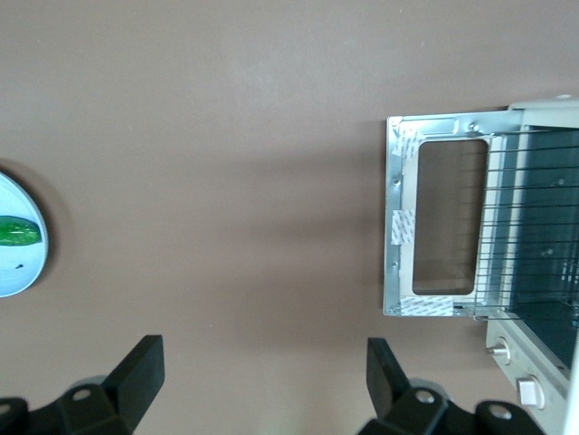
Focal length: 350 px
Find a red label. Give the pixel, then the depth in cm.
no red label visible
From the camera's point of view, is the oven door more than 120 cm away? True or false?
false
